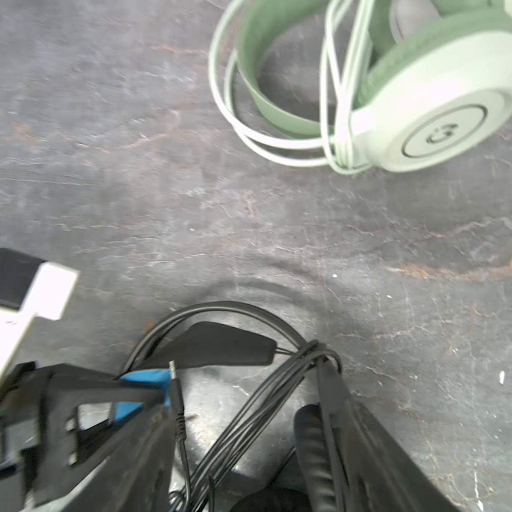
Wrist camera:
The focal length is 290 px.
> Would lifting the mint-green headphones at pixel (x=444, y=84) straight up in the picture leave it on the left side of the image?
no
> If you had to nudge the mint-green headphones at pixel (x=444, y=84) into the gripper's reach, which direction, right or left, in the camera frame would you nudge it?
left
